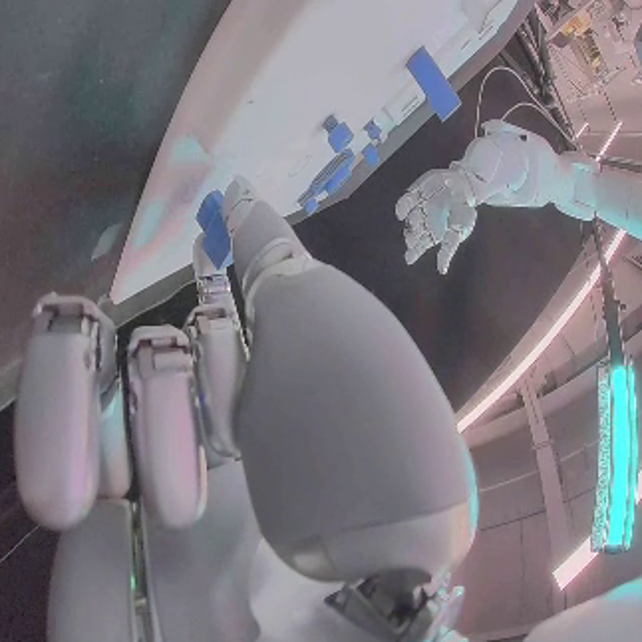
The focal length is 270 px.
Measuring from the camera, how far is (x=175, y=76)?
5.6 cm

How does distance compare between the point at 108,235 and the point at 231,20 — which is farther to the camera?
the point at 108,235

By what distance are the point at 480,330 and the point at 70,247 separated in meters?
1.400

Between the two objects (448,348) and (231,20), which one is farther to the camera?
(448,348)

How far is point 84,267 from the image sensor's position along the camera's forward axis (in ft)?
0.286

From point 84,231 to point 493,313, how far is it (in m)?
1.428

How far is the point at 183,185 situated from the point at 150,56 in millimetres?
59

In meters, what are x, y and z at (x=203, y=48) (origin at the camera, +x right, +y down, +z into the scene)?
(-0.032, -0.063, 0.056)

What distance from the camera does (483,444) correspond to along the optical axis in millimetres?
2345

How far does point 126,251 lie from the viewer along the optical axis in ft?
0.351

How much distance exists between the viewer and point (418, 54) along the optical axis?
4.71 inches

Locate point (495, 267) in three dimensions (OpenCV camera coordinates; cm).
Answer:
(82.0, -18.3, 111.0)

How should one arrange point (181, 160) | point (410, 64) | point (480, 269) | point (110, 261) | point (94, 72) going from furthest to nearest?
point (480, 269), point (410, 64), point (110, 261), point (181, 160), point (94, 72)

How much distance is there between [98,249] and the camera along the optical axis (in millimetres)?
87

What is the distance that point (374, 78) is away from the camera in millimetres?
128

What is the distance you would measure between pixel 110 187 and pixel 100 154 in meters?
0.017

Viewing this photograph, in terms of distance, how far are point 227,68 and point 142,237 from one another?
81 millimetres

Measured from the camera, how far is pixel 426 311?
1142 mm

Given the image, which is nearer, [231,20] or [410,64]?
[231,20]

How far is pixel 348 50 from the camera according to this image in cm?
8.3

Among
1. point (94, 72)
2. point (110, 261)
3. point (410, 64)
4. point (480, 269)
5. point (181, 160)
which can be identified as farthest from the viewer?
point (480, 269)

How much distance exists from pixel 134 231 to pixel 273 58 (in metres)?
0.086

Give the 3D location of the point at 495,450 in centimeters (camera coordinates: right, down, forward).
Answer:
(172.5, 101.2, 225.3)
